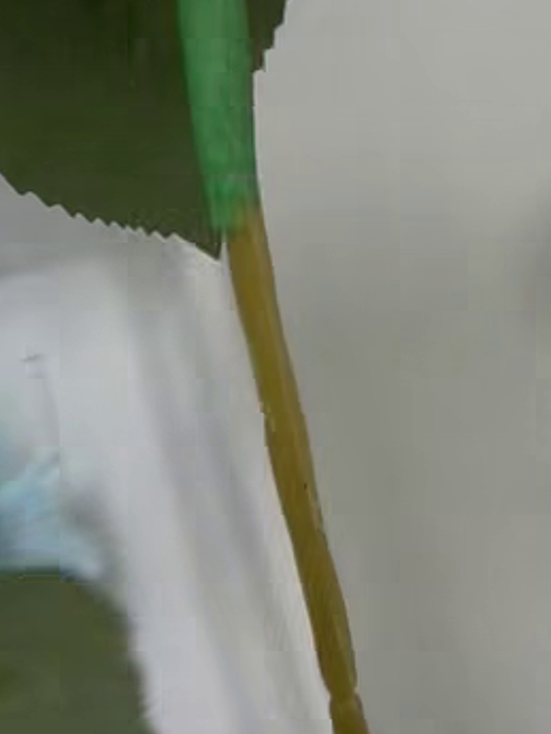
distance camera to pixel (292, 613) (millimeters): 309
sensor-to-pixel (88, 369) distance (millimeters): 325
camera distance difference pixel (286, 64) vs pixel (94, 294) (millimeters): 61
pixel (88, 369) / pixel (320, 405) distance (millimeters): 92
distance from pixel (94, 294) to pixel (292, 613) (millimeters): 144
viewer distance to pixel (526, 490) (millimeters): 345
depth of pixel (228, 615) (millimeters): 304
